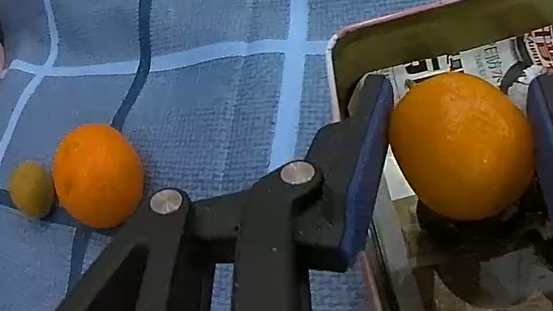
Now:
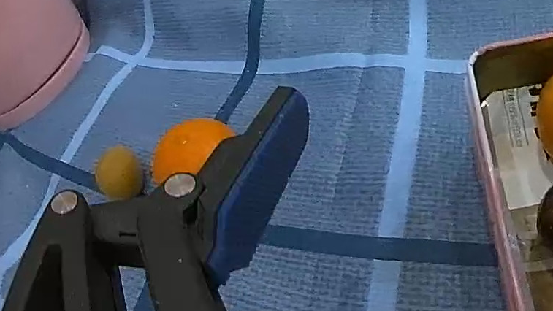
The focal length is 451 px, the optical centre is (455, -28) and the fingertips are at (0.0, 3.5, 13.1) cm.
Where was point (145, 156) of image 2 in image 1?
[52, 169]
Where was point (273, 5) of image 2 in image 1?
out of view
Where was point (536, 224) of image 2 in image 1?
[417, 216]
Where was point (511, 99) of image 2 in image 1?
[387, 79]
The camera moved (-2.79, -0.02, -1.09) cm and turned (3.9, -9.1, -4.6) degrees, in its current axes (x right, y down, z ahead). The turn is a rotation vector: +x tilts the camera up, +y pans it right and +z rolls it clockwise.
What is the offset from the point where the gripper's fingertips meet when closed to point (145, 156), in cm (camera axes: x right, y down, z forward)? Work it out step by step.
In image 1: (52, 169)
Lens distortion: too large to triangulate
Estimated depth ≈ 18.4 cm
Right of the camera ≈ -16.7 cm
Down from the camera ≈ 9.9 cm
Offset = (right, down, depth) - fingertips = (-16.7, 9.9, 18.4) - (0.0, 3.5, 13.1) = (-16.7, 6.4, 5.3) cm
Between the fingers? no
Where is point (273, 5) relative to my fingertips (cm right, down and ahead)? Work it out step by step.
In image 1: out of view, so can't triangulate
Estimated depth ≈ 26.7 cm
Right of the camera ≈ -11.5 cm
Down from the camera ≈ 2.1 cm
Offset = (right, down, depth) - fingertips = (-11.5, 2.1, 26.7) - (0.0, 3.5, 13.1) = (-11.5, -1.4, 13.6) cm
Between the fingers? no
